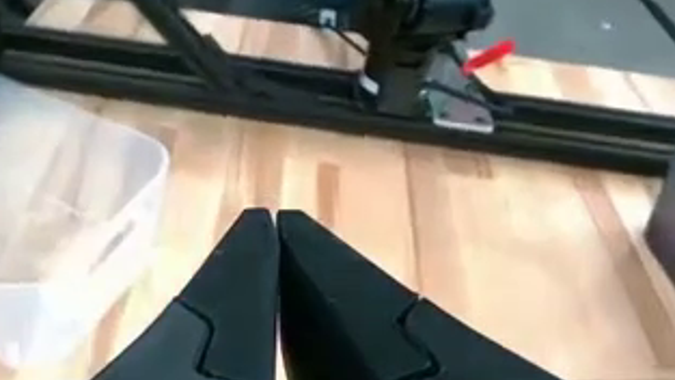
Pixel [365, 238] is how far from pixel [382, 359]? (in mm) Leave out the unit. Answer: 448
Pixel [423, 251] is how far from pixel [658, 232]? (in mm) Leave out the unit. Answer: 176
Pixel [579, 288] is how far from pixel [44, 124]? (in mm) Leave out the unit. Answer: 382
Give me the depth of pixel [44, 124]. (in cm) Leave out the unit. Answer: 45.4
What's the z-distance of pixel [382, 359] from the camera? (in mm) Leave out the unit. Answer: 66
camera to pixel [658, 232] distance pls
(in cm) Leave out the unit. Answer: 55.4
